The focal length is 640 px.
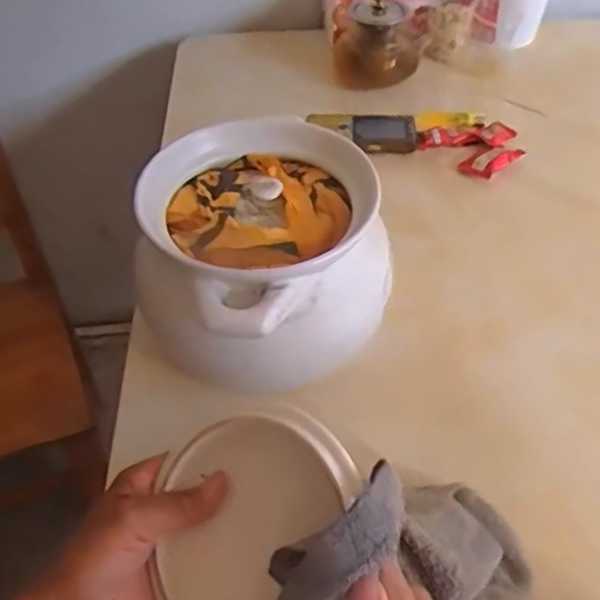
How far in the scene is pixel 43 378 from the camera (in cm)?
89.5

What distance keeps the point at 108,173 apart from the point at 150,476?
0.841m

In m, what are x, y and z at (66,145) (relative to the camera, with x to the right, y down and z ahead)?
(-0.391, -0.260, 1.078)

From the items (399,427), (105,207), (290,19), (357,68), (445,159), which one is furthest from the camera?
(105,207)

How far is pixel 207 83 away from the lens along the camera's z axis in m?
0.887

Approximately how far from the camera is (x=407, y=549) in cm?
38.6

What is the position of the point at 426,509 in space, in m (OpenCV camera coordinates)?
(0.082, 0.137, 0.420)

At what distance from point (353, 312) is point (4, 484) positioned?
65.7 cm

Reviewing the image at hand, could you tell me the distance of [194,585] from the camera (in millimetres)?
424

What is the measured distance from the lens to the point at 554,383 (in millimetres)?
533

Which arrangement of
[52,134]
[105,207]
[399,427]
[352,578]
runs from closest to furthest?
[352,578] → [399,427] → [52,134] → [105,207]

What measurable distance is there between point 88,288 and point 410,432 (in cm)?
100.9

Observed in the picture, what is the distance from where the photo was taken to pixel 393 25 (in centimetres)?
77.7

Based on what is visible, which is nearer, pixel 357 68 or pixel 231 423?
pixel 231 423

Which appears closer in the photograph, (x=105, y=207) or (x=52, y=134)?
(x=52, y=134)

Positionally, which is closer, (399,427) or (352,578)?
(352,578)

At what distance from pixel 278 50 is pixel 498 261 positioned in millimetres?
491

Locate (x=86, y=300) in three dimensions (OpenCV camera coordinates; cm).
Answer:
(-45.6, 0.1, 137.2)

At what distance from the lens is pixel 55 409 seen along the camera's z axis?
86.9 centimetres

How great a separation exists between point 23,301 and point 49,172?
10.07 inches

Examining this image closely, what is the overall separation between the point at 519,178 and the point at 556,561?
1.320 feet

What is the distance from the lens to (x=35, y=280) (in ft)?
3.367

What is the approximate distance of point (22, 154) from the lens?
1.104 meters
